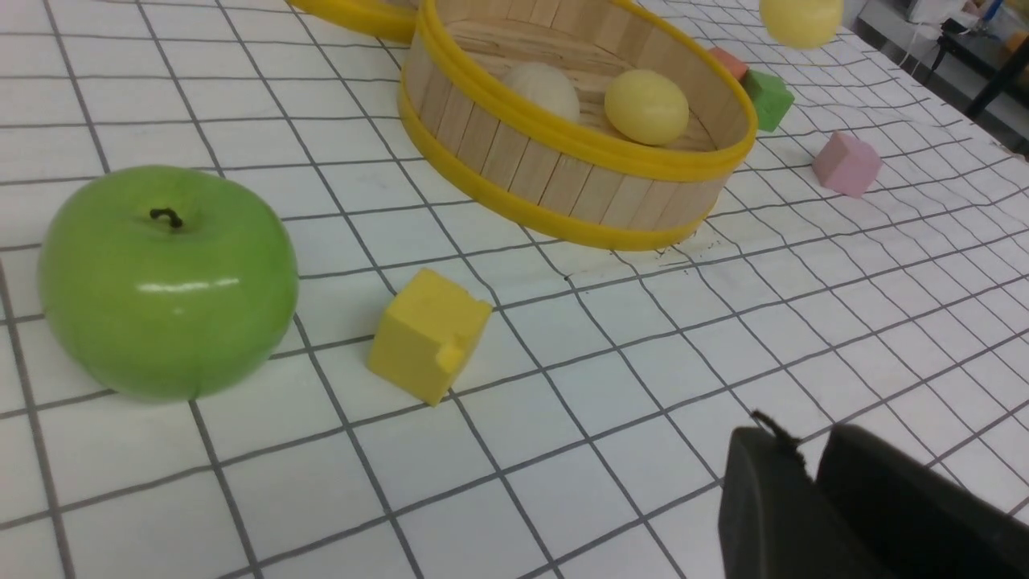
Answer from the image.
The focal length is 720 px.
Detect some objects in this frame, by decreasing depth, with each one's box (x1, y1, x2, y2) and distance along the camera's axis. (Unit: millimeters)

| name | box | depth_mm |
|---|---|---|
| green cube | [743, 69, 794, 132] | 574 |
| pink cube | [812, 131, 883, 198] | 557 |
| pale yellow ball | [605, 69, 689, 146] | 436 |
| white ball | [503, 63, 580, 123] | 390 |
| round wooden basket | [398, 0, 756, 249] | 384 |
| yellow cube | [367, 269, 492, 406] | 280 |
| green apple | [38, 166, 298, 400] | 219 |

